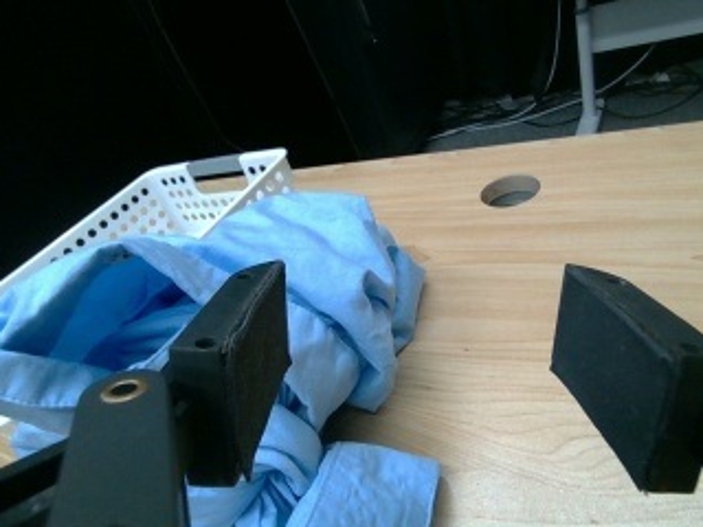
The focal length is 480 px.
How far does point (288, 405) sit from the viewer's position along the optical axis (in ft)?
0.759

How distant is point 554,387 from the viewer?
24.3 cm

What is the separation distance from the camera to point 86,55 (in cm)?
127.8

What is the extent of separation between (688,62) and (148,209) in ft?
6.307

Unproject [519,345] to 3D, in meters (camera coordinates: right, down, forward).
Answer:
(0.098, 0.048, 0.272)

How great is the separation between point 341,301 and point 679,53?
1.992 m

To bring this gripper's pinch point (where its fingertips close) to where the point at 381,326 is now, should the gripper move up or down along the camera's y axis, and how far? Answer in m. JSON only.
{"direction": "down", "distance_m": 0.024}

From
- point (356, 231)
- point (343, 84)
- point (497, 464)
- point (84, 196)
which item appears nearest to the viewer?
point (497, 464)

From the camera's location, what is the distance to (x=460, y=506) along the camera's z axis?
0.706 ft

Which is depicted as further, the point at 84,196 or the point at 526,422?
the point at 84,196

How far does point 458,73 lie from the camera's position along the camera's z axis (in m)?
2.023

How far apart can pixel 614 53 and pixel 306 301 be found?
72.81 inches

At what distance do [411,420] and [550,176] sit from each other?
0.815 feet

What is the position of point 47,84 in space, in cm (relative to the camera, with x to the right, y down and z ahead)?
(-74.0, -43.7, 120.1)

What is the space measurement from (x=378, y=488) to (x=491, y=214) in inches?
9.84

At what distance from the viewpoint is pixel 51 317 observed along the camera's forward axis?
184 mm

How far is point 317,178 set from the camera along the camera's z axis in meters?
0.565

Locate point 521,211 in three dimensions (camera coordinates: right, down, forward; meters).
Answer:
(0.135, -0.041, 0.371)

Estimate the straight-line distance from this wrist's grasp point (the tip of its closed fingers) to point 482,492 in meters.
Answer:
0.151

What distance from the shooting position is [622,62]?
1.642m

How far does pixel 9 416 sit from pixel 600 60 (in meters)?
1.943

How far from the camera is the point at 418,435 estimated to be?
0.252 m

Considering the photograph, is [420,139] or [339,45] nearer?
[339,45]

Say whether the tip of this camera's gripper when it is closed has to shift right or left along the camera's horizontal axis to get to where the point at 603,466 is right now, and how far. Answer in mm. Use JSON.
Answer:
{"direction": "right", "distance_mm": 96}

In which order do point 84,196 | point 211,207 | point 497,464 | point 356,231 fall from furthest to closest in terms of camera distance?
point 84,196 → point 211,207 → point 356,231 → point 497,464

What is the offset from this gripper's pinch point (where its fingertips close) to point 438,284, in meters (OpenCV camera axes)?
(0.047, 0.009, 0.230)

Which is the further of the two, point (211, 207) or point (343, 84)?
point (343, 84)
